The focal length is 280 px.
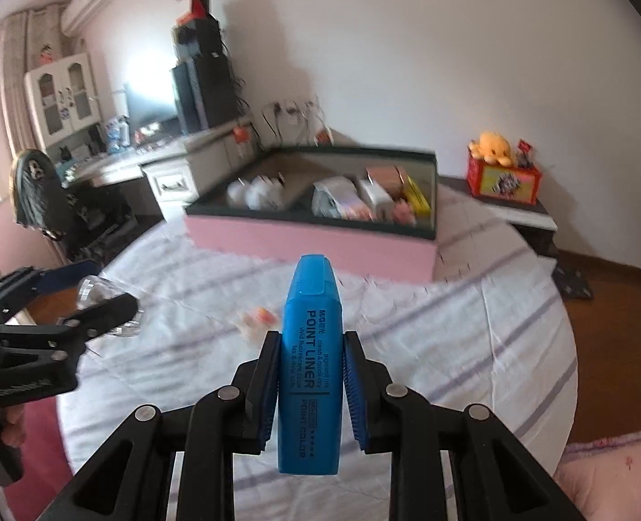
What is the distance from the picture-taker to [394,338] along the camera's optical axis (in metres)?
0.199

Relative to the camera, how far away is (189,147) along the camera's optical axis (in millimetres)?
953

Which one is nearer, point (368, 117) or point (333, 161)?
point (333, 161)

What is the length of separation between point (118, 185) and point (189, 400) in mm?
2012

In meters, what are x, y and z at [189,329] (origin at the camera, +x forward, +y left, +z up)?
(0.223, 0.116, -0.061)

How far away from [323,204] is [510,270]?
8.41 inches

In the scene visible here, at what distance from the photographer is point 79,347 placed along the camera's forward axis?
0.096 m

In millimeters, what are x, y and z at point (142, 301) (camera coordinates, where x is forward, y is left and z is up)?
(256, 193, -43)

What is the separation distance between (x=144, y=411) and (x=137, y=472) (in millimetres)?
22

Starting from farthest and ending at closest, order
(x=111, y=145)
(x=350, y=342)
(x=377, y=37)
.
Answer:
(x=111, y=145) → (x=377, y=37) → (x=350, y=342)

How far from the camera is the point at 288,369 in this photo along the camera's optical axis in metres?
0.097

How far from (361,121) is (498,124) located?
2.209 ft

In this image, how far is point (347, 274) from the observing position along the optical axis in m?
0.264

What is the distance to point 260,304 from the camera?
0.796ft

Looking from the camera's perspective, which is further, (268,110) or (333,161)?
(268,110)

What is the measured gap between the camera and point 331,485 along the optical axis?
11.8cm

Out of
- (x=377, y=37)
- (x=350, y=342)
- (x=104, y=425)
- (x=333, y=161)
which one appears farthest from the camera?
(x=377, y=37)

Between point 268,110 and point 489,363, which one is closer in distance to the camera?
point 489,363

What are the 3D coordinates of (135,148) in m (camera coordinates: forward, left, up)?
(1.343, 1.129, 0.705)

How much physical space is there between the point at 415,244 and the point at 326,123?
1.248 metres

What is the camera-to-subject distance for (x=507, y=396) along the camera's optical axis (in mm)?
142

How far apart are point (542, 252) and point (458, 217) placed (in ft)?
3.188

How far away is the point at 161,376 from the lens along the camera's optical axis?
184mm
